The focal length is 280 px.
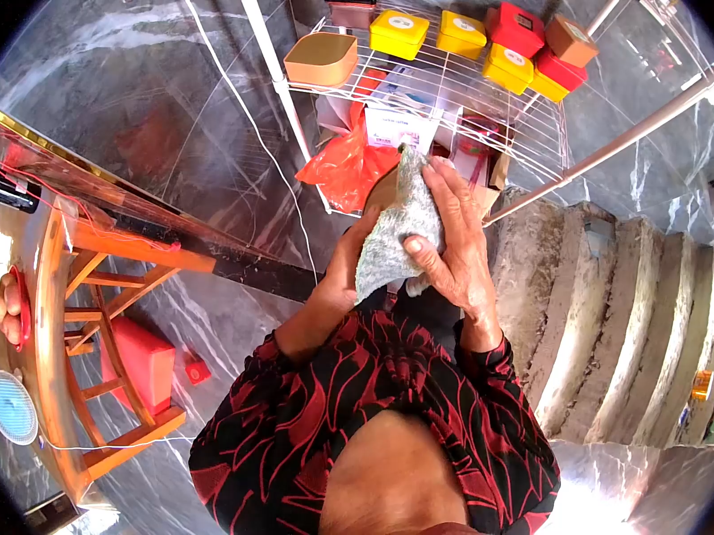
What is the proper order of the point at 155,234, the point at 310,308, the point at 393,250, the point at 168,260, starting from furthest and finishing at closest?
1. the point at 155,234
2. the point at 168,260
3. the point at 310,308
4. the point at 393,250

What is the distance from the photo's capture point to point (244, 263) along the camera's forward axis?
1.194m

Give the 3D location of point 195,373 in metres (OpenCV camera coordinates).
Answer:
(-0.780, 0.510, 1.085)

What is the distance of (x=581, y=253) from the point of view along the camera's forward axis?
0.932 meters

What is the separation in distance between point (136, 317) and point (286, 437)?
150.0 centimetres

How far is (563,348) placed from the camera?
2.911 feet

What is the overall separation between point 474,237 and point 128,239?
2.760 feet

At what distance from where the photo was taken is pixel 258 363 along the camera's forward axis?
347 millimetres

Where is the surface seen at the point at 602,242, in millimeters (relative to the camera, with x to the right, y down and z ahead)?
(1174, -123, 917)

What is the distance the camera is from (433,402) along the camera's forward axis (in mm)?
255

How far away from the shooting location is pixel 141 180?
32.8 cm

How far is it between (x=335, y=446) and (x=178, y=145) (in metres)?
0.510

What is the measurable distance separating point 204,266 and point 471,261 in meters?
1.196

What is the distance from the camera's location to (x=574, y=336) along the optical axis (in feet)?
2.897

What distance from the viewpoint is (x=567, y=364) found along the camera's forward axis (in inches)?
34.46

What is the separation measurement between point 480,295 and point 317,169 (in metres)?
0.387

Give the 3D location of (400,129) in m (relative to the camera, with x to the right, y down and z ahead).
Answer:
(0.084, -0.270, 0.483)

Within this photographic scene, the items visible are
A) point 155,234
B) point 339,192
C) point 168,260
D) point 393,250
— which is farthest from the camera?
point 155,234

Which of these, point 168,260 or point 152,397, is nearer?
point 168,260

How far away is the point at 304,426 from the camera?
0.688 ft

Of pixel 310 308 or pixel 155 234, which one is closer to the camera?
pixel 310 308

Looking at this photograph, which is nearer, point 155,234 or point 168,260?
point 168,260

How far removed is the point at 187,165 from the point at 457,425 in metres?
0.585
